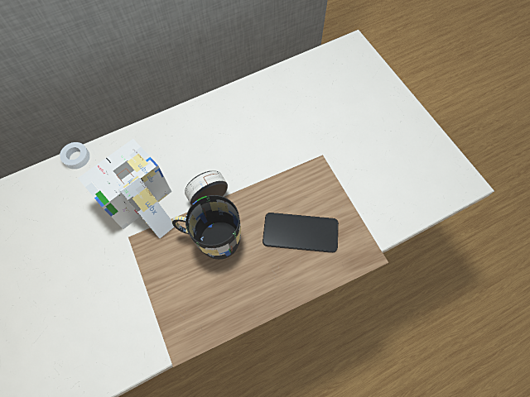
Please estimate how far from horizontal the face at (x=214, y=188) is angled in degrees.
~89°
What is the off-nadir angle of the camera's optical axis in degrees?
~24°
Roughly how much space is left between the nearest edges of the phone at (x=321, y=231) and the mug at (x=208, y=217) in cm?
~5 centimeters
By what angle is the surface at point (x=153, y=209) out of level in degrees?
~63°
